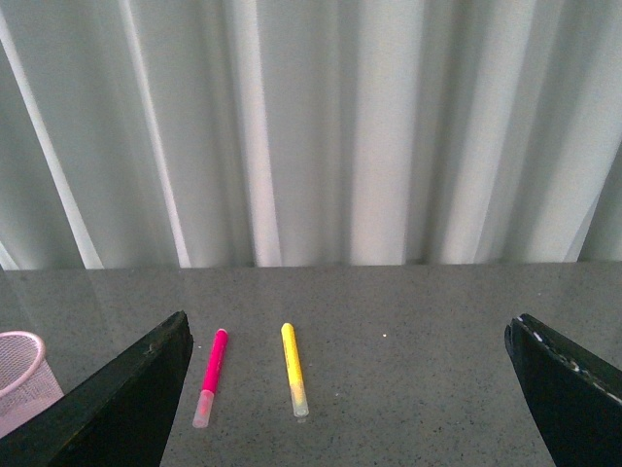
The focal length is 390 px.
Lining my fingers up with the yellow marker takes a sideways move of 1.1 inches left.
Relative to the gripper, the pink pen is on the left.
